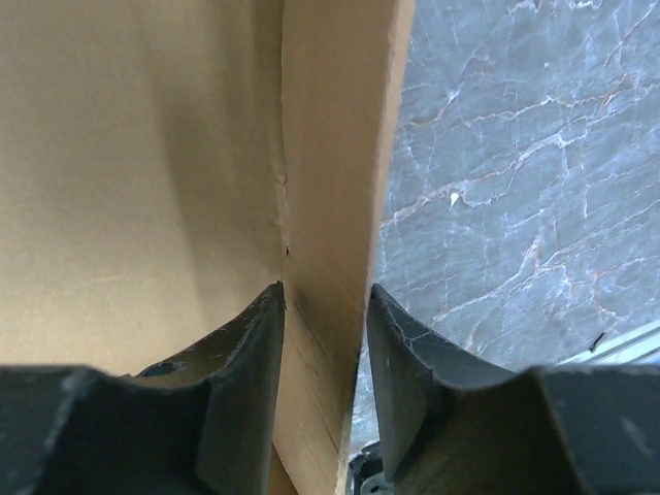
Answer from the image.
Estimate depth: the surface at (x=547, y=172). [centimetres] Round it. The camera is 20 cm from the surface at (x=547, y=172).
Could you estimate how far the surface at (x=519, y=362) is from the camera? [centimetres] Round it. I'd say 27 cm.
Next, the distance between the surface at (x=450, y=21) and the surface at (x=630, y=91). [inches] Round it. Looks like 5 in.
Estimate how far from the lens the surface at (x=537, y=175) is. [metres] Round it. Maybe 0.20 m.
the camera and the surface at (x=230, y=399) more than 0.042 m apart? yes
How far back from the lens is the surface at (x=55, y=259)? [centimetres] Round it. About 12 cm from the camera.
